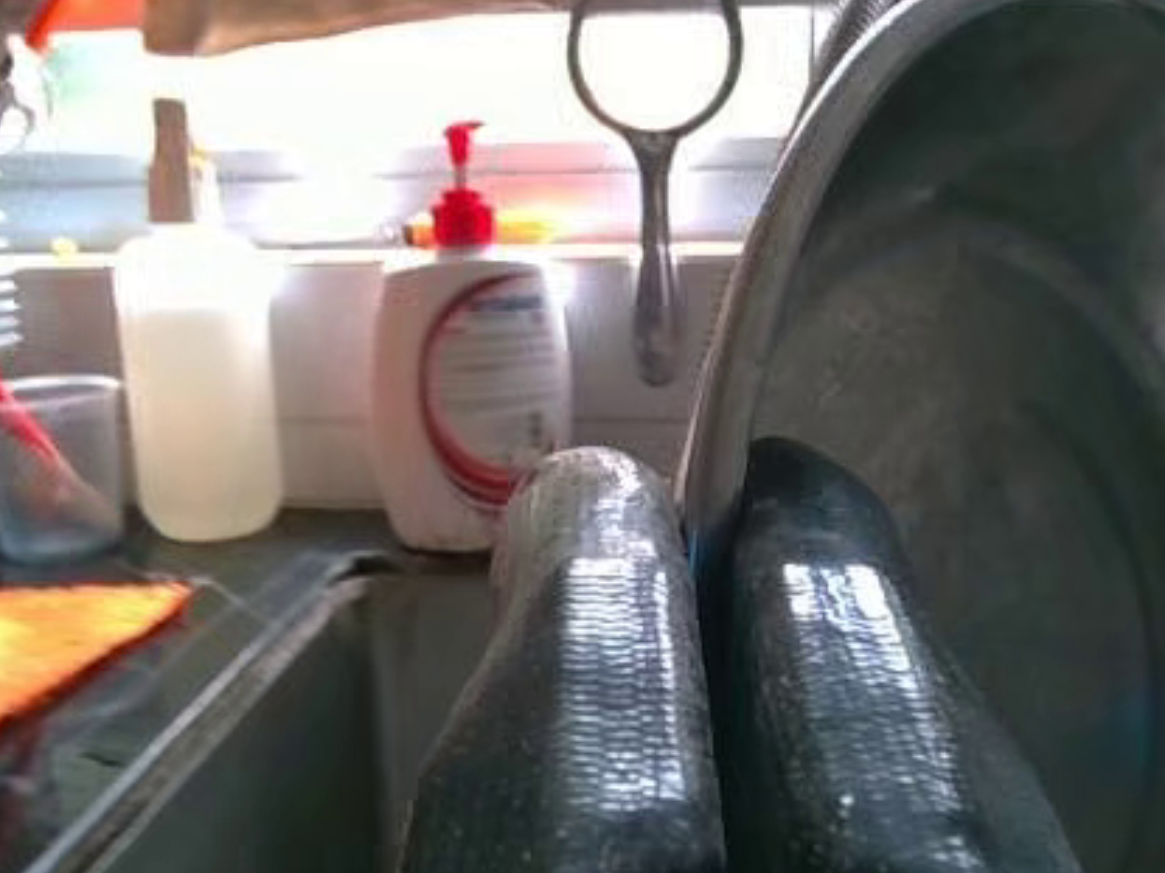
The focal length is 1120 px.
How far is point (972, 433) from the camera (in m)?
0.170
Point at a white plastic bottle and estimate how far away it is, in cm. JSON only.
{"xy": [470, 335], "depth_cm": 48.3}
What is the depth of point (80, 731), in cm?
34.4
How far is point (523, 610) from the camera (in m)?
0.071
